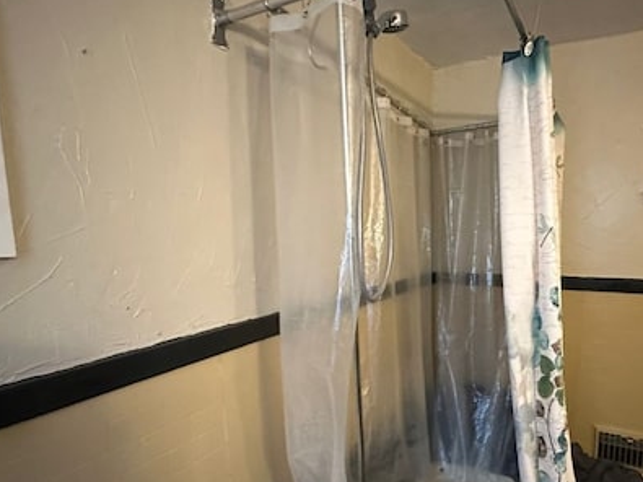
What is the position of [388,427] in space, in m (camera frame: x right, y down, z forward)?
(0.22, 0.61, 1.27)

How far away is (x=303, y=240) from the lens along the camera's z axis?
0.99 m

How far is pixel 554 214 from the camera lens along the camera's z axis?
94 centimetres

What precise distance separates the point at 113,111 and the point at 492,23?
135 centimetres

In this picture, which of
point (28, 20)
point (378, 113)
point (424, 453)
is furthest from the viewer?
point (424, 453)

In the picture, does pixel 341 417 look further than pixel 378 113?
No

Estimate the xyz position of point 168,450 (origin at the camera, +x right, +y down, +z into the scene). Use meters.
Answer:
(-0.31, 0.44, 0.90)

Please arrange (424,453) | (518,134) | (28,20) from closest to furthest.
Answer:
1. (28,20)
2. (518,134)
3. (424,453)

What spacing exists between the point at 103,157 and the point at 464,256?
3.64ft

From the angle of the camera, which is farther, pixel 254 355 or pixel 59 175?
pixel 254 355

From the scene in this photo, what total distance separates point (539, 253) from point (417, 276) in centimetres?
54

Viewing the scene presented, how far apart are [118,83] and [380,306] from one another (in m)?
0.78

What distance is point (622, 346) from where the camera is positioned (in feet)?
5.13

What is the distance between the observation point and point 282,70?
1030 mm

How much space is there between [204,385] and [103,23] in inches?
28.1

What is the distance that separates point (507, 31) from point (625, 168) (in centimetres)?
73

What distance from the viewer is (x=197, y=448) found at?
37.3 inches

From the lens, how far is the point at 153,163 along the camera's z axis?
0.92 m

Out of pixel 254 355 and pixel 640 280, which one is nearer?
pixel 254 355

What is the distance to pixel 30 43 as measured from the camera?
30.2 inches

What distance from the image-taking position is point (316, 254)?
0.97 meters

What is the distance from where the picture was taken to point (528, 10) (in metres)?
1.48

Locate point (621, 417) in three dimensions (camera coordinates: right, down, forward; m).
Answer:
(1.33, 0.78, 1.55)
